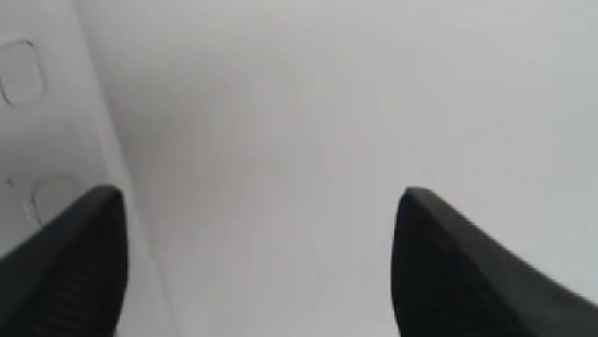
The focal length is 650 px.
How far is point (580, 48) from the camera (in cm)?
21.1
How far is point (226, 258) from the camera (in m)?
0.197
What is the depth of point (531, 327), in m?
0.072
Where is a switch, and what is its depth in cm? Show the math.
Location: (17, 63)
Edge pixels: (10, 43), (28, 104)
Apparent size = √((28 − 10)² + (104 − 43)²) = 64 px
Physical size ≈ 1.8 cm
Depth = focal length × physical size ÷ apparent size = 650 × 1.8 ÷ 64 = 18.3 cm
